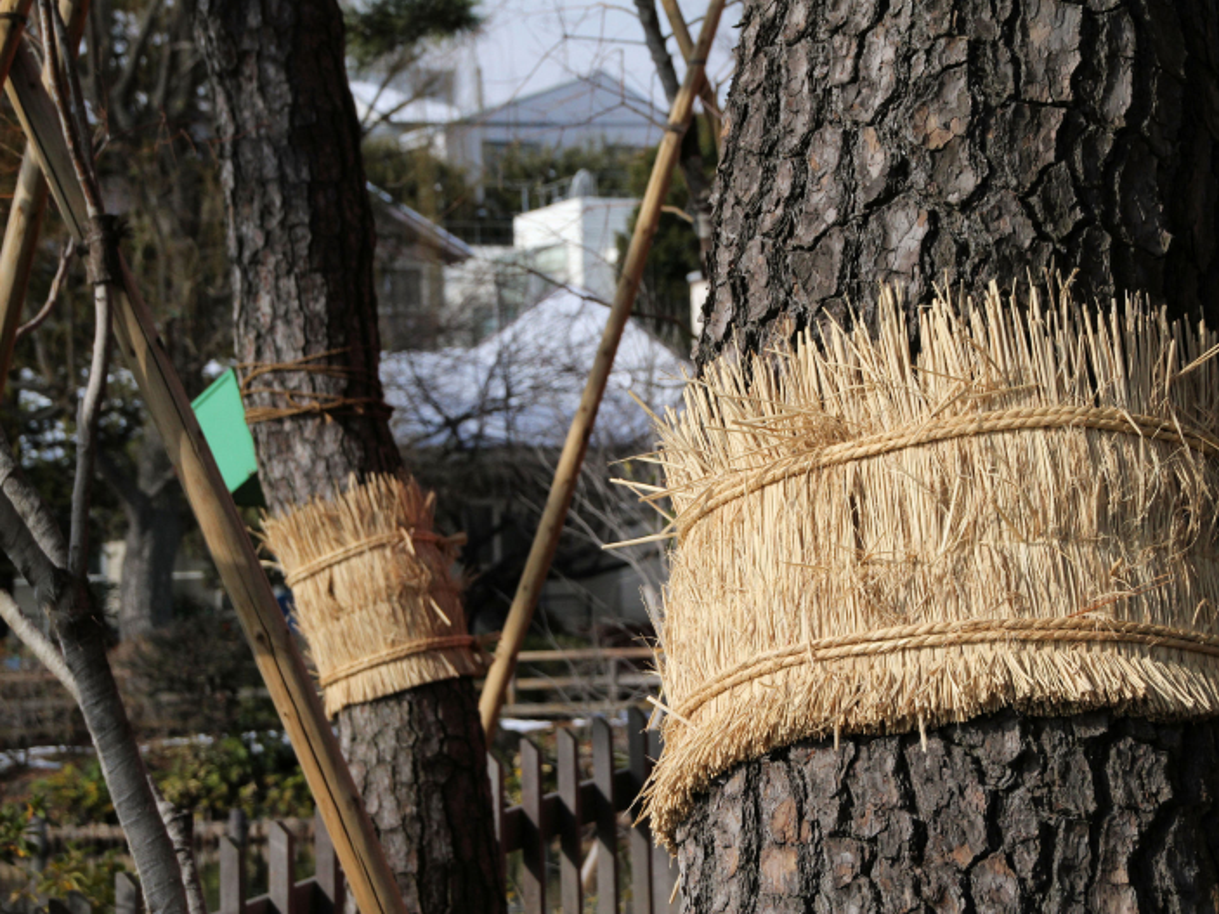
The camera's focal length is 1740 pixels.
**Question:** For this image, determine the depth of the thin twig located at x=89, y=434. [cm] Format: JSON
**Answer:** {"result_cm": 275.7}

